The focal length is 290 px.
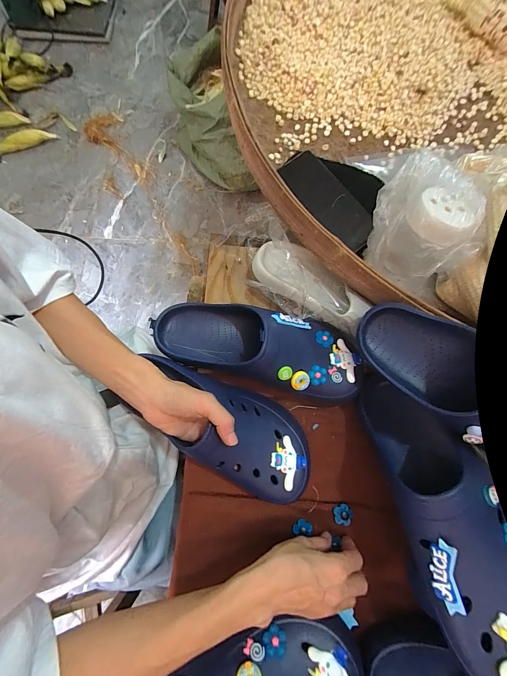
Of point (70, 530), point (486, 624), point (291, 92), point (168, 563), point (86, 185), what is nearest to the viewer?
point (486, 624)

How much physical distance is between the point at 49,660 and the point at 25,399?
0.804 feet

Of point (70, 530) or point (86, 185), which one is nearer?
point (70, 530)

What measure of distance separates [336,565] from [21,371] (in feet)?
1.15

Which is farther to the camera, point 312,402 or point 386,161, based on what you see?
point 386,161

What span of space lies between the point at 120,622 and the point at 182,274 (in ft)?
3.54

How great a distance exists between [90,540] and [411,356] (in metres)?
0.47

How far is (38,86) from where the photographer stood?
5.002 feet

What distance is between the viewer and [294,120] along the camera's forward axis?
524 mm

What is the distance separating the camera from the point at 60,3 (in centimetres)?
170.2

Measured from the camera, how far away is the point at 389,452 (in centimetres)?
36.5

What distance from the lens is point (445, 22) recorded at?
0.57 metres

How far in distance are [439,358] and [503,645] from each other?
249mm

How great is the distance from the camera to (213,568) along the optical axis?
36.7 cm

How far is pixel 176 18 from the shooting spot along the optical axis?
179.6cm

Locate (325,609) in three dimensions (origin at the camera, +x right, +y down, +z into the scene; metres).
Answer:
(0.075, 0.280, 0.298)

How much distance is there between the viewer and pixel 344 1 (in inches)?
23.13

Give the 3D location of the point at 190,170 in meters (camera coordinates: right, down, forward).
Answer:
(-0.297, -0.795, 1.368)

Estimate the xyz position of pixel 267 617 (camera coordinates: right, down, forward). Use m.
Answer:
(0.013, 0.273, 0.282)

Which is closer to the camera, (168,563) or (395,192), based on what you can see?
(395,192)

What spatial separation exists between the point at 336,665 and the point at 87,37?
2.81 m

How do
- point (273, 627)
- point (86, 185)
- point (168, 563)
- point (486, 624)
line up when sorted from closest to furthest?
point (486, 624)
point (273, 627)
point (168, 563)
point (86, 185)

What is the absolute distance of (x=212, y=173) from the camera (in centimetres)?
129.5
